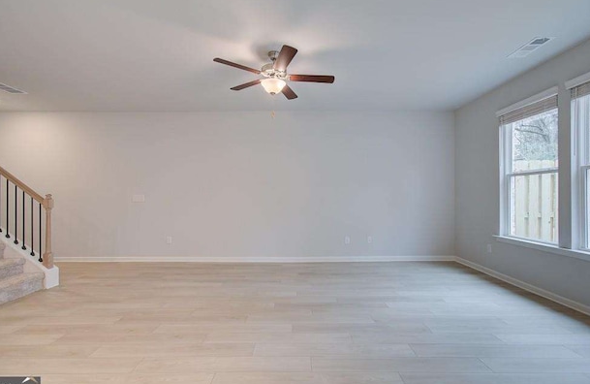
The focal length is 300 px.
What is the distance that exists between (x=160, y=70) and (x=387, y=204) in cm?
424

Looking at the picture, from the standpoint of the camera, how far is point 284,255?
5.50 m

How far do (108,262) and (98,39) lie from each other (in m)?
3.98

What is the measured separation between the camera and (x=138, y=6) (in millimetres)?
2475

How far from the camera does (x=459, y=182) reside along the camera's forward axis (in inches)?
213

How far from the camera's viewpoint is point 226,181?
5.54 meters

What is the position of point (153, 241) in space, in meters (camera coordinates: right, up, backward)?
(-2.63, -0.93, -5.49)

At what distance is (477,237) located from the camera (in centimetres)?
493

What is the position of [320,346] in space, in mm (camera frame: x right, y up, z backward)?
(196, -1211, -2323)

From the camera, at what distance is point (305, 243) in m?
5.51

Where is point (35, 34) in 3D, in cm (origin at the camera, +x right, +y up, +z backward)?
(-253, 153, -287)

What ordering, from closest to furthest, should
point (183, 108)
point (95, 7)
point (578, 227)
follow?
1. point (95, 7)
2. point (578, 227)
3. point (183, 108)

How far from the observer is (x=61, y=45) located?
309 cm

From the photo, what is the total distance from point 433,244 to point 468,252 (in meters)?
0.57

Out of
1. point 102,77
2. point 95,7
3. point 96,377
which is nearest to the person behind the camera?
point 96,377

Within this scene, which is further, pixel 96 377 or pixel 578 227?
pixel 578 227

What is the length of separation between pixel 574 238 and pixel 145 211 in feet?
20.3

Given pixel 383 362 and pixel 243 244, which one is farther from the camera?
pixel 243 244

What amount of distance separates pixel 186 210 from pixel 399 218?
13.0ft

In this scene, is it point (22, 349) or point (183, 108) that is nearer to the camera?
point (22, 349)

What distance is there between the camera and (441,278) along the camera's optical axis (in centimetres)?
429

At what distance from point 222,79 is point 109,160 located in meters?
3.06

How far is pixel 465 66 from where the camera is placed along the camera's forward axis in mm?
3702
